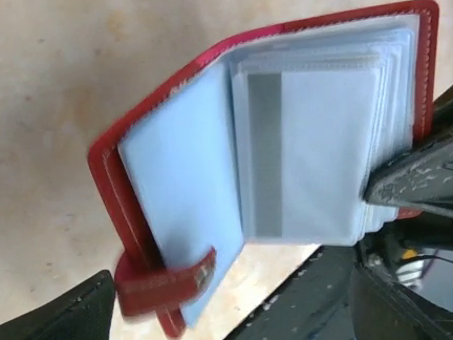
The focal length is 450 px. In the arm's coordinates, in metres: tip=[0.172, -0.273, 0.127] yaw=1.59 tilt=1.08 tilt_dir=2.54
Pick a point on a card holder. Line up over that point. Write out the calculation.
Card holder: at (233, 164)
Going straight down, the gripper lands at: (178, 266)
Gap right in the image ≈ 0.034 m
Gap up in the image ≈ 0.040 m
Image right, in the arm's axes = (cos(yaw), sin(yaw)) = (cos(1.59), sin(1.59)) = (-0.019, 1.000)
Image up, in the arm's axes = (-sin(yaw), cos(yaw)) = (-1.000, -0.019)
Move = gap right × image right + gap up × image up = 0.034 × (-0.019, 1.000) + 0.040 × (-1.000, -0.019) = (-0.041, 0.033) m
Goal = tip + move = (0.172, -0.273) + (-0.041, 0.033) = (0.131, -0.240) m
Distance to move = √((-0.041)² + 0.033²) = 0.053 m
Lined up already (within 0.02 m)? 0.053 ≥ 0.02, so no
